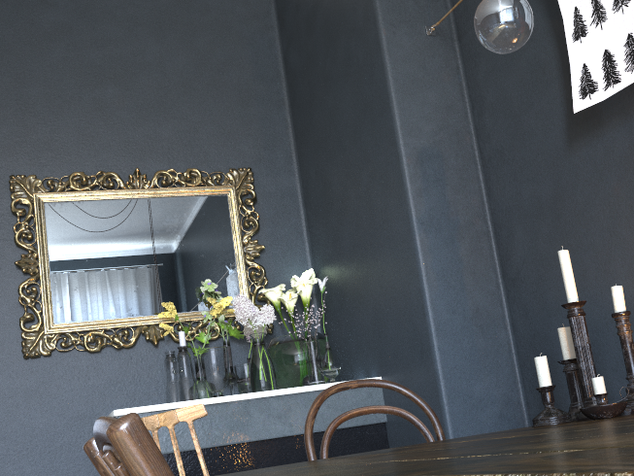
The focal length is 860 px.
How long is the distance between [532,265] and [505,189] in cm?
29

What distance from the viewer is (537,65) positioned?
2702 mm

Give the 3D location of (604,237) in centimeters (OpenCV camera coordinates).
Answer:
(82, 0, 243)

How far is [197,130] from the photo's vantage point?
3.96m

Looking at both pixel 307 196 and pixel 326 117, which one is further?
pixel 307 196

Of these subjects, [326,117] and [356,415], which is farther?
[326,117]

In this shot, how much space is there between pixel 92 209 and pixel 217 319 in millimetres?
708

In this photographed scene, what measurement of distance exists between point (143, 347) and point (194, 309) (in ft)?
0.88

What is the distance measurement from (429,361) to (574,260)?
600 mm

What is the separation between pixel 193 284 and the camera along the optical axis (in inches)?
147

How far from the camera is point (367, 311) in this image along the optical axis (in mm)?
3353

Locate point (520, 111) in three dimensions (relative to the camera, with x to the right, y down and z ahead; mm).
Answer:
(663, -411, 2801)

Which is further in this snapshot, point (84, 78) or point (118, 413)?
point (84, 78)

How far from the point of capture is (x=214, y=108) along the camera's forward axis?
4014 millimetres

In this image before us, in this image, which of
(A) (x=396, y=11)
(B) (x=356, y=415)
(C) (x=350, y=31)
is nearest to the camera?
(B) (x=356, y=415)

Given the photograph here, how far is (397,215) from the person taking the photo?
3.04 metres

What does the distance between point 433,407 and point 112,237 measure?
63.7 inches

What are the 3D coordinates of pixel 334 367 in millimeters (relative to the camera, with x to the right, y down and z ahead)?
(70, 521, 3444)

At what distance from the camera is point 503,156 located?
2918mm

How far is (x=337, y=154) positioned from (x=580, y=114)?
1256 millimetres

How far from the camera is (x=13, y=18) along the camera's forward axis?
3837mm

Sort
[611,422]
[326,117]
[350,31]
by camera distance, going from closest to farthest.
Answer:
1. [611,422]
2. [350,31]
3. [326,117]

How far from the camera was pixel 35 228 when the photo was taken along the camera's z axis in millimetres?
3625
